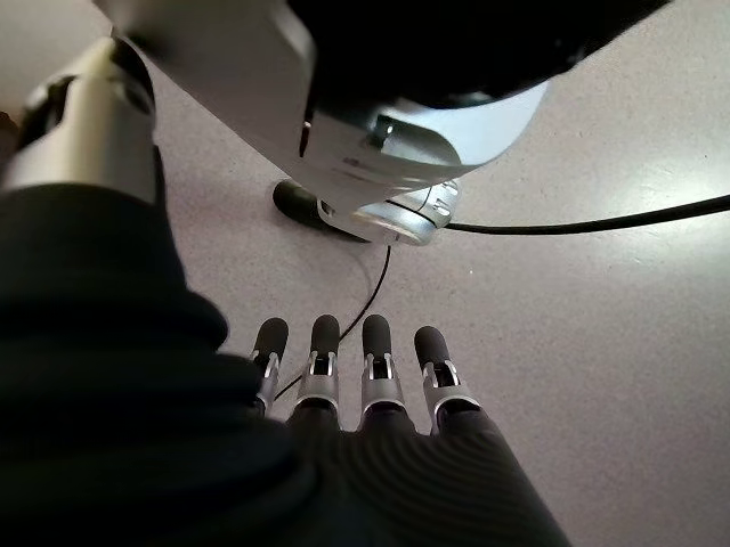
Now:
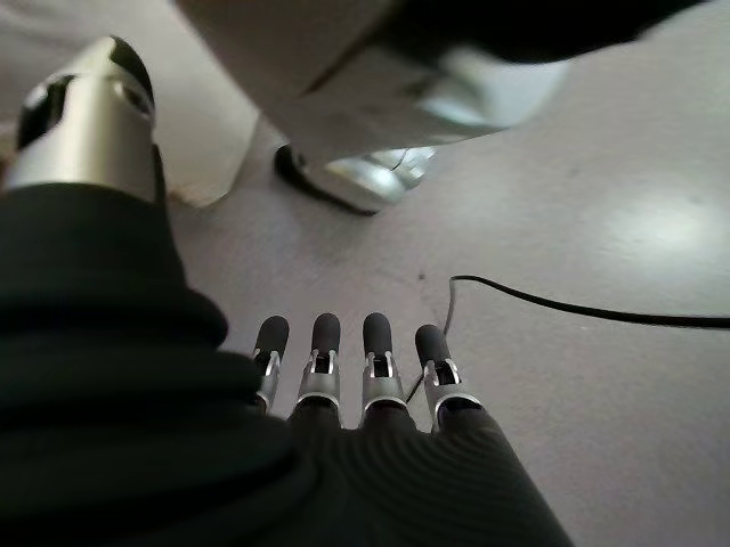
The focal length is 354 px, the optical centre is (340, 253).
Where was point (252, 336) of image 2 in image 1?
hidden
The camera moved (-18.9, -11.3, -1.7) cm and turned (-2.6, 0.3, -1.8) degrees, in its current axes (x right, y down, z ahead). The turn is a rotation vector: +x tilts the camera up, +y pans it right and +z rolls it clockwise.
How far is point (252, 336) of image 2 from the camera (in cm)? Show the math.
In image 1: hidden, so can't triangulate
Depth: about 57.6 cm
